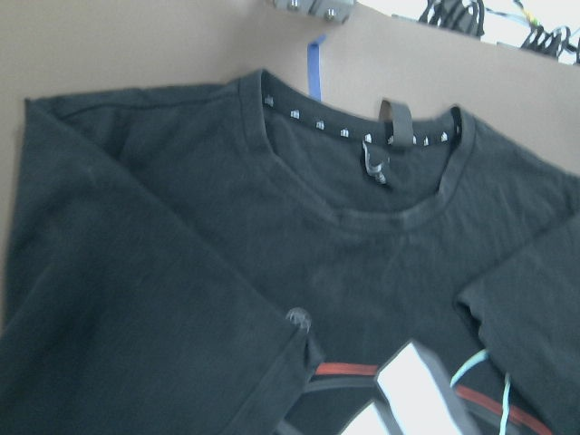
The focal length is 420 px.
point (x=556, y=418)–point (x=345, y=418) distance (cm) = 16.9
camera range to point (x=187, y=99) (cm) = 28.3
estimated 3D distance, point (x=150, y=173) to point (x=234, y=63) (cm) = 11.0
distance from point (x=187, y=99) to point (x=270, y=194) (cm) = 8.5
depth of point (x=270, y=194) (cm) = 28.0
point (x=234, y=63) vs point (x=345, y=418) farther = point (x=234, y=63)
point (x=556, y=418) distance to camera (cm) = 30.2
